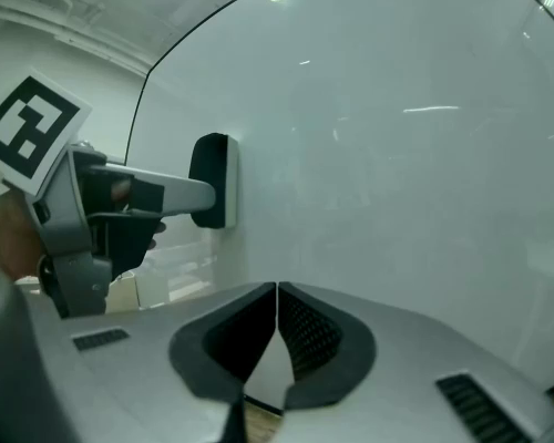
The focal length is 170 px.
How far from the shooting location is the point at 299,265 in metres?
0.15

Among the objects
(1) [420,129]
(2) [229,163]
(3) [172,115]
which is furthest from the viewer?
(3) [172,115]

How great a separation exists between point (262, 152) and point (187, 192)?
0.09 metres

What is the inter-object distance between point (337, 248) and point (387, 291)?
0.183 feet

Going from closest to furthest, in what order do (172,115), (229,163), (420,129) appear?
1. (420,129)
2. (229,163)
3. (172,115)

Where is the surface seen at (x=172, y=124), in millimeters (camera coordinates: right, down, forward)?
(-205, -184, 259)

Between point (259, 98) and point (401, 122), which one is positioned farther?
point (259, 98)

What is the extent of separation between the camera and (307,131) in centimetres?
14.5

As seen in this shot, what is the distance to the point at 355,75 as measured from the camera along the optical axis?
0.391ft

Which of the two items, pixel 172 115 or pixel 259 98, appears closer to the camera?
pixel 259 98

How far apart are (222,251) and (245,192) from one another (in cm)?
7.9

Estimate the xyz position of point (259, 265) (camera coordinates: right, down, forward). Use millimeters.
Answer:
(-18, 46, 174)

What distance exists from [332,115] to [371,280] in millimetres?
150

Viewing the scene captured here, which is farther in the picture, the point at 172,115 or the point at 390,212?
the point at 172,115

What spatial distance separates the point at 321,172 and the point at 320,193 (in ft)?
0.06

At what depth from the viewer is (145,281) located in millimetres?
319

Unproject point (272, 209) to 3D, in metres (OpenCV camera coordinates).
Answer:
(-0.005, -0.011, 0.165)

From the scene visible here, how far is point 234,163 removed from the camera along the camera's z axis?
0.569ft

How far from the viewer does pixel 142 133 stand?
0.34m

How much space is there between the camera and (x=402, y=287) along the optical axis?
0.12m

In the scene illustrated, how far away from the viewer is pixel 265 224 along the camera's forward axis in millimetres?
169

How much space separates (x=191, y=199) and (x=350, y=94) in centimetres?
17.6

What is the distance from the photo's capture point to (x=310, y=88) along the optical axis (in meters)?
0.14
